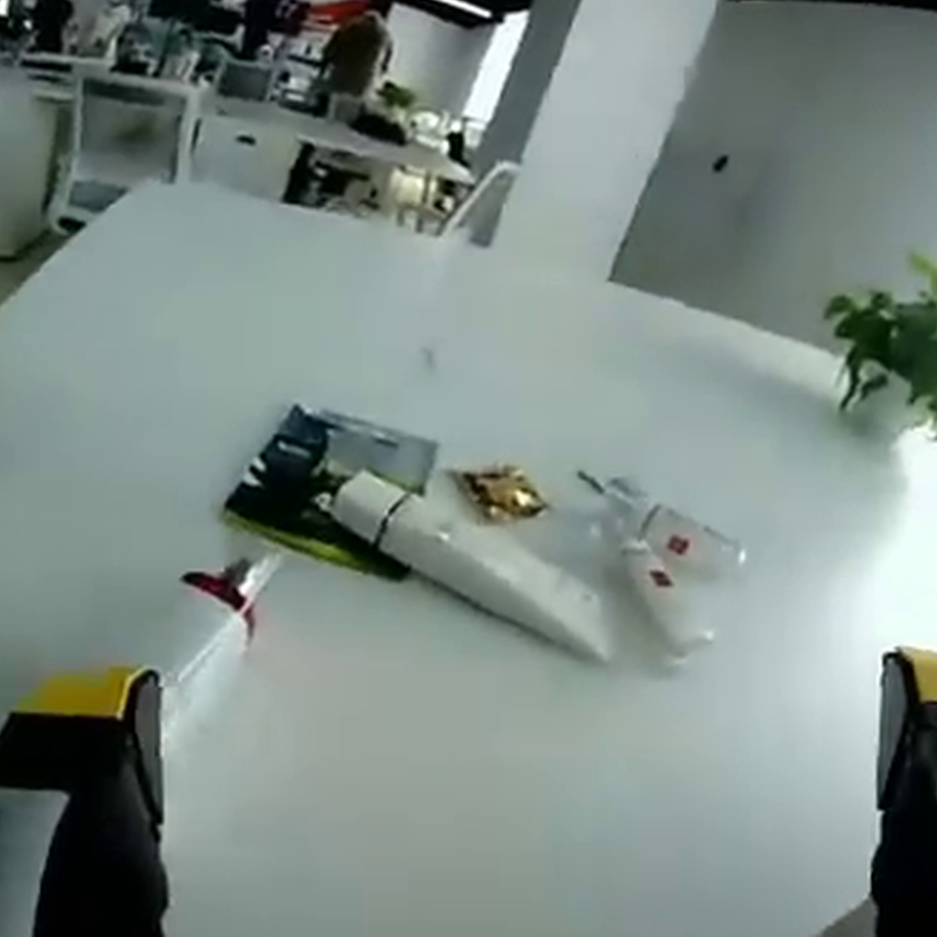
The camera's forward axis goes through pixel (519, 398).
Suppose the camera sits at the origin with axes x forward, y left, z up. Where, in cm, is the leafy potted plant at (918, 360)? (91.1, -72.3, 4.8)
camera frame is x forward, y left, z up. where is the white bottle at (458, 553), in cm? (34.2, 3.1, -9.5)
